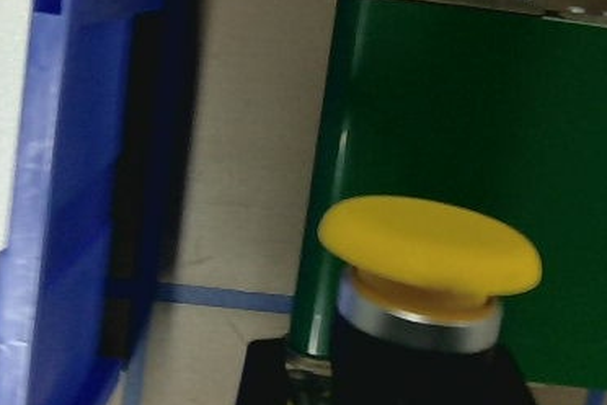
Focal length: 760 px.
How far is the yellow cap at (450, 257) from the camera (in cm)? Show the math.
Real size ≈ 4.0 cm
Endpoints: (327, 213), (531, 287)
Size in the image = √((531 - 327)² + (287 - 213)²) = 217 px
Depth = focal length · real size / size in the image = 760 · 4.0 / 217 = 14.0 cm
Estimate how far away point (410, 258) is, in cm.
13.3
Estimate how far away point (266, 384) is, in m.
0.135
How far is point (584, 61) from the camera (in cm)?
29.7
